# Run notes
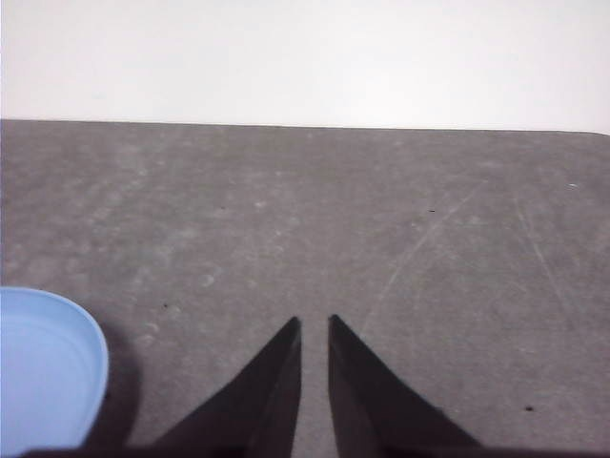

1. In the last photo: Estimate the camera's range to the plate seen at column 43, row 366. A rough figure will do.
27 centimetres
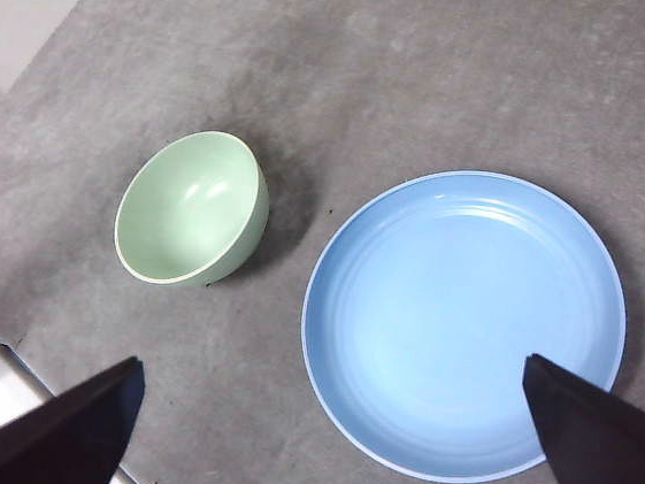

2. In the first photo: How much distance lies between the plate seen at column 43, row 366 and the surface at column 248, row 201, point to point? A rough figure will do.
26 centimetres
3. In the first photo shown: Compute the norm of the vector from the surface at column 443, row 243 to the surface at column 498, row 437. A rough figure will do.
20 centimetres
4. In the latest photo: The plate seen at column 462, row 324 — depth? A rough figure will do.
34 centimetres
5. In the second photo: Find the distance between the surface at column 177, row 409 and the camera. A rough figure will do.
40 centimetres
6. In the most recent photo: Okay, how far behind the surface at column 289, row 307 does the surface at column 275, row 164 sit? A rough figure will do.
7 centimetres
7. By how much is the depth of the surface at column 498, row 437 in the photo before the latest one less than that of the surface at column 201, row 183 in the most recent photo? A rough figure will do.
23 centimetres
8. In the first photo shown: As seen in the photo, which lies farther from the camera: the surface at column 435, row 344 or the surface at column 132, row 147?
the surface at column 132, row 147
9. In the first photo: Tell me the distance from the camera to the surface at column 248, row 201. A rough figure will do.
47 centimetres
